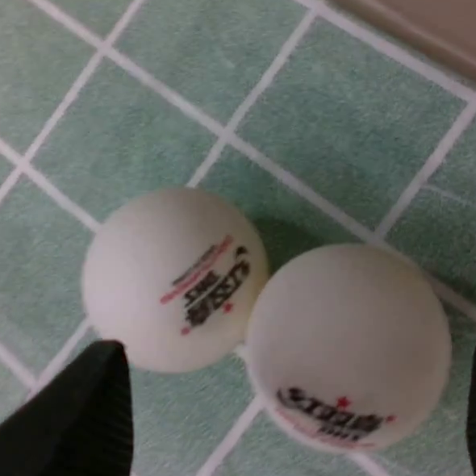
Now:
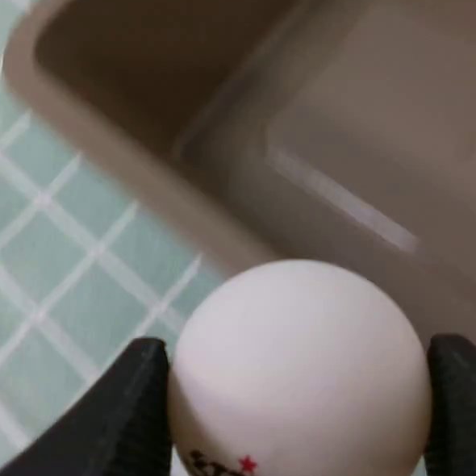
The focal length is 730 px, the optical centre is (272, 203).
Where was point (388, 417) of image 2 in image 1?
moved
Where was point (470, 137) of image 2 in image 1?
out of view
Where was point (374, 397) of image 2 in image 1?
moved
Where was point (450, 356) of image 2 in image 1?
on the gripper
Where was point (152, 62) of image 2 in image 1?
out of view
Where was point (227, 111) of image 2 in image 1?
out of view
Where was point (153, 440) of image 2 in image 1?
on the gripper
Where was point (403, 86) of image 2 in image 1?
out of view
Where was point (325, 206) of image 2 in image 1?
out of view
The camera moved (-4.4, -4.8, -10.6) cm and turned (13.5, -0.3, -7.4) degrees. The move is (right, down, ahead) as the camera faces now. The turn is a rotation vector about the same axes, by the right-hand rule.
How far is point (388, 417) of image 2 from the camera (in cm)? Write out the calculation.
Match in image 1: it moved, so can't triangulate
Estimated depth ≈ 9.3 cm
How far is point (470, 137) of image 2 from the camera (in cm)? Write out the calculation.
Match in image 1: out of view, so can't triangulate
Estimated depth ≈ 31.4 cm
